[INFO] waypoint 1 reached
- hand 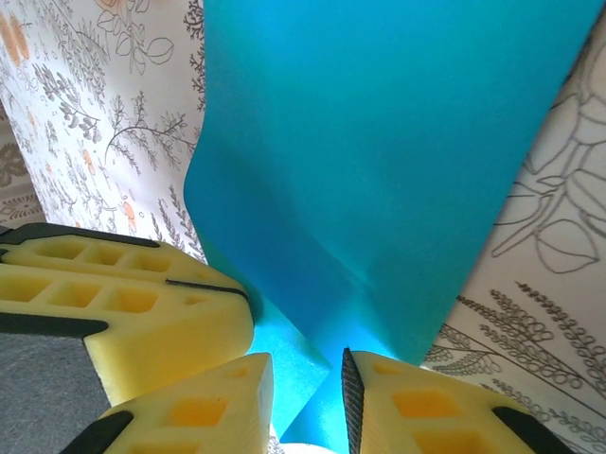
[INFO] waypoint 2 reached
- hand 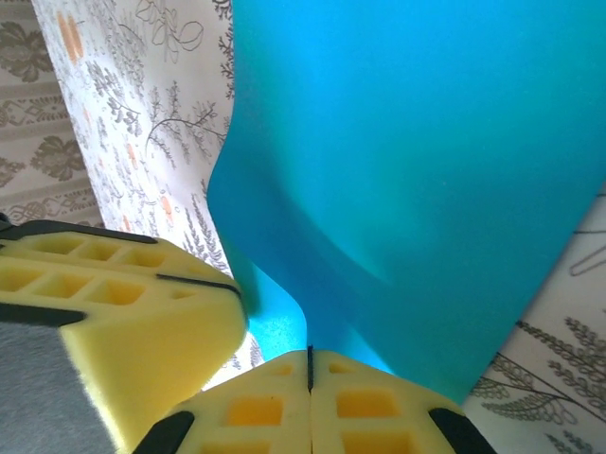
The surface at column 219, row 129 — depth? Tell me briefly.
Somewhere near 13.0 centimetres.
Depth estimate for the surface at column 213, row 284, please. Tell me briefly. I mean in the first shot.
Roughly 10.1 centimetres from the viewpoint.
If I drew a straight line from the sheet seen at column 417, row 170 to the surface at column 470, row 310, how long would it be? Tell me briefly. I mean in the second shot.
I get 2.8 centimetres.
